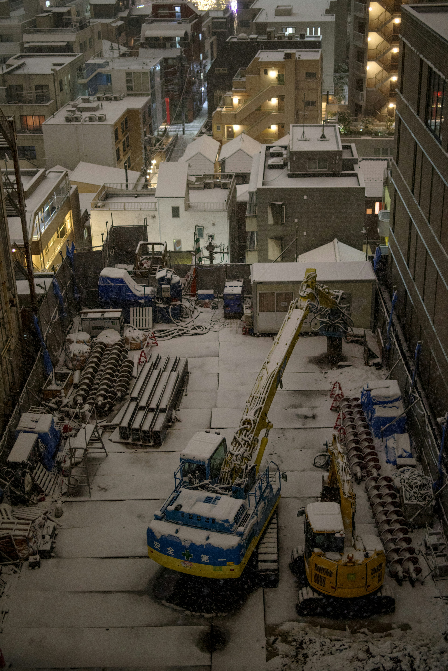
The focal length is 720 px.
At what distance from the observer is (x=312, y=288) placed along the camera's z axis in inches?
1022

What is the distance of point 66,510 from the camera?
22703mm

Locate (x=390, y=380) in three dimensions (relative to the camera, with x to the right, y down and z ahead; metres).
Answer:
(6.11, 1.66, 26.28)

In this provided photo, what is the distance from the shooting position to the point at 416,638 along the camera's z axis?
58.1ft

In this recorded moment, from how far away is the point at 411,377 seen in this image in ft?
84.1

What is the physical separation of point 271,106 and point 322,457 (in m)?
48.1

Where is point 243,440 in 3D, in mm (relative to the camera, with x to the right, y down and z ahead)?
(564, 3082, 21109)

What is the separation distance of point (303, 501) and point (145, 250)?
21529 mm

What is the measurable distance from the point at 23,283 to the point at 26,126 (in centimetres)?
4549

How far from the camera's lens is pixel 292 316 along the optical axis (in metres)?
24.7

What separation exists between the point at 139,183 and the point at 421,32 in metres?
35.9

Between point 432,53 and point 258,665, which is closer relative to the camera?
point 258,665

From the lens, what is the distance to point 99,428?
88.1ft

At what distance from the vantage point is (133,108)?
6931cm

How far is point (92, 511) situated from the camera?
22672 millimetres

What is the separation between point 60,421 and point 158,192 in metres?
21.2

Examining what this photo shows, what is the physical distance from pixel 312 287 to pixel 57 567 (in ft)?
42.0

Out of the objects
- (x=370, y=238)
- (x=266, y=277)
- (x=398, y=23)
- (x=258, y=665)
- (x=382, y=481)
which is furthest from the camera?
(x=398, y=23)

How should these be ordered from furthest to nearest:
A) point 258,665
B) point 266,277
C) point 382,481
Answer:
point 266,277, point 382,481, point 258,665

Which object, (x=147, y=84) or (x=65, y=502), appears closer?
(x=65, y=502)

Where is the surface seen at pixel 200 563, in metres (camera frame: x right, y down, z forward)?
(-0.61, 5.86, 18.45)

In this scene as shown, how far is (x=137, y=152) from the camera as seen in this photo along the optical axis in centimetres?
7162

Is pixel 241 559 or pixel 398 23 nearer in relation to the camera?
pixel 241 559
